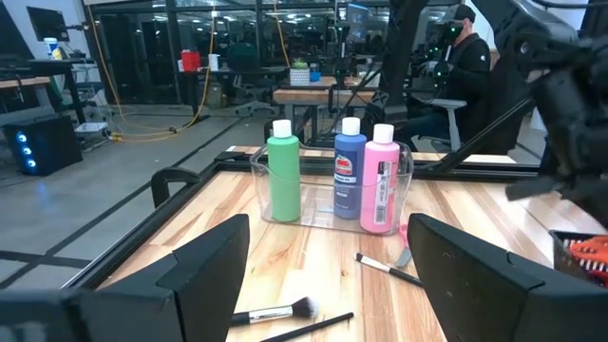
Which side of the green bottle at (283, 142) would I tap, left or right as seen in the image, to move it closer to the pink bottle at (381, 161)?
Left.
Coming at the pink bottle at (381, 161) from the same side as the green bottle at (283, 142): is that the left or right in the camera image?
Left.
